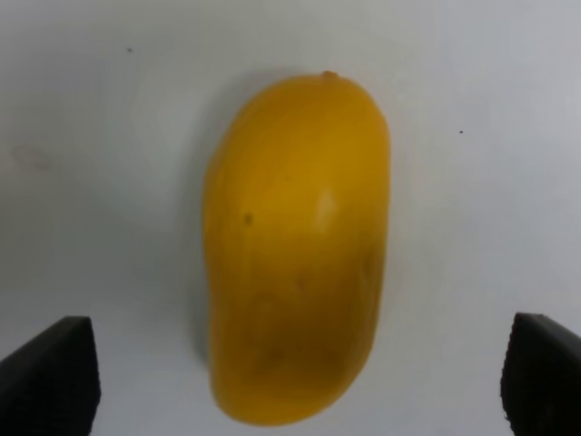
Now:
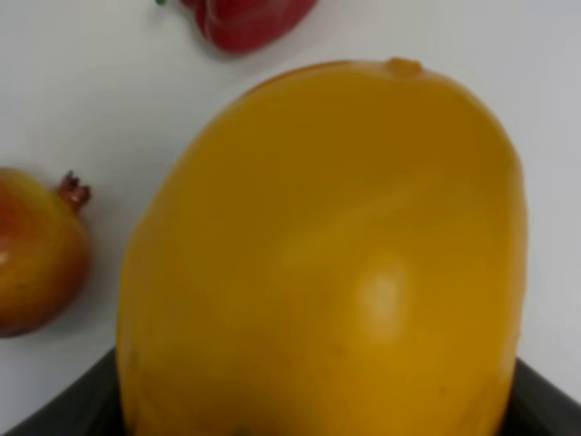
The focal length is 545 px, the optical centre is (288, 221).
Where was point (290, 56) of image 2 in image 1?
out of view
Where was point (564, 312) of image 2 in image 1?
[544, 120]
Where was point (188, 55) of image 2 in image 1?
out of view
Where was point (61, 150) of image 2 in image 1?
out of view
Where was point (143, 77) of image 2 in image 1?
out of view
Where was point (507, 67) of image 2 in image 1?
out of view
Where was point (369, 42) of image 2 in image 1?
out of view
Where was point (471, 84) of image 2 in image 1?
out of view
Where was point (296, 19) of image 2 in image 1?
out of view
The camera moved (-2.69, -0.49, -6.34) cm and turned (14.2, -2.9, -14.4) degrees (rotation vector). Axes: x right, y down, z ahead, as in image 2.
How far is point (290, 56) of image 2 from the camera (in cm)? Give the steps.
In image 1: out of view, so can't triangulate
Depth ≈ 27.2 cm
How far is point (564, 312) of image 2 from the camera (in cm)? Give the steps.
In image 1: (544, 120)
Lens distortion: small
With the camera's turn undone = (544, 120) rotated by (-14.2, 2.9, 14.4) degrees = (579, 326)
Parallax in x = 579 - 564 = 15 px
Pixels from centre = 579 - 288 = 291 px
Depth = (focal length × move right - pixels from centre × move ahead) / parallax = (545 × (-2.69) - 291 × (-6.34)) / 15 = (-1466.05 - (-1844.94)) / 15 = 378.89 / 15 = 25.3 cm
